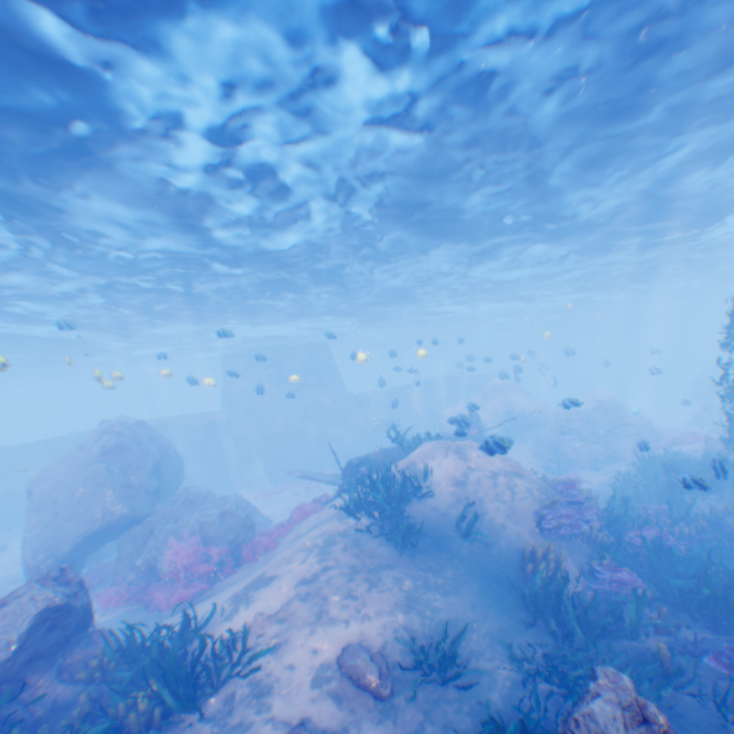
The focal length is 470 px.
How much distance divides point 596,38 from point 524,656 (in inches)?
512

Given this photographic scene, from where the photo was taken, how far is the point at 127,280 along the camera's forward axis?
24.3 meters

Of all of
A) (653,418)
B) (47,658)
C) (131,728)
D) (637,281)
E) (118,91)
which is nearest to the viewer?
(131,728)

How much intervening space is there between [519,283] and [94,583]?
31387 mm

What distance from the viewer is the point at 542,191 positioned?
18.8m

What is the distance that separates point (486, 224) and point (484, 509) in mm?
14042

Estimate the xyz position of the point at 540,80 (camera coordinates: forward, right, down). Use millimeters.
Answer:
(11989, 4308, -6972)

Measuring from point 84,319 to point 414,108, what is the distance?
2724cm

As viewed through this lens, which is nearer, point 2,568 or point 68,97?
point 68,97

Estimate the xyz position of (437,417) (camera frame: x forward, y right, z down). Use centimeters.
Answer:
(3712, 574, 414)

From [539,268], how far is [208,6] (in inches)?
1040

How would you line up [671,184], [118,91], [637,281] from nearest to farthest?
1. [118,91]
2. [671,184]
3. [637,281]

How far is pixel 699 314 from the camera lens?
74.2 meters

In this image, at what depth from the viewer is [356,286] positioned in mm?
30610

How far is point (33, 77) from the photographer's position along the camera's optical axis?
10412 millimetres

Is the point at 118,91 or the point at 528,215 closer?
the point at 118,91

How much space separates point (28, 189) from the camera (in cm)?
1474

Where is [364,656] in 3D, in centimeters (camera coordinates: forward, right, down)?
(798, -4, 518)

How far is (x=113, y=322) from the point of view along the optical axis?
33.3 metres

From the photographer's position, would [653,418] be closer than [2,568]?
No

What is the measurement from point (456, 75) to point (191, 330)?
32170 millimetres

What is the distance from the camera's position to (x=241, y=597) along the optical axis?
10.3m

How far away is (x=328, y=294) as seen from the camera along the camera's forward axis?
32.2 m
